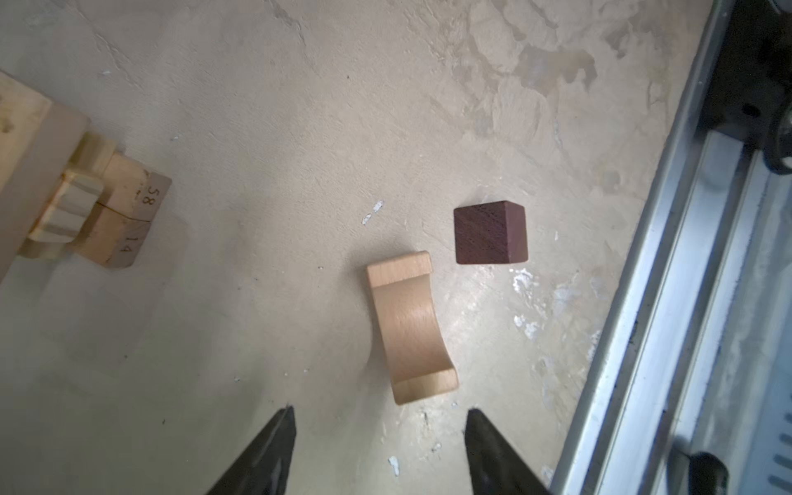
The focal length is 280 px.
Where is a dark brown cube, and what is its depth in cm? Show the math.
Position in the image: (491, 233)
Edge pixels: (454, 235), (526, 231)
Size in pixels = √((526 − 454)² + (235 − 231)²) = 72 px
Physical size ≈ 3.8 cm
Depth = focal length × physical size / size in pixels = 280 × 3.8 / 72 = 14.8 cm
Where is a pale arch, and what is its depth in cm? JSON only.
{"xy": [409, 328], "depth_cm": 14.2}
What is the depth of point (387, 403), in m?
0.150
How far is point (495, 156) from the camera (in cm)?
16.0
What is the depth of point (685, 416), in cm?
15.6
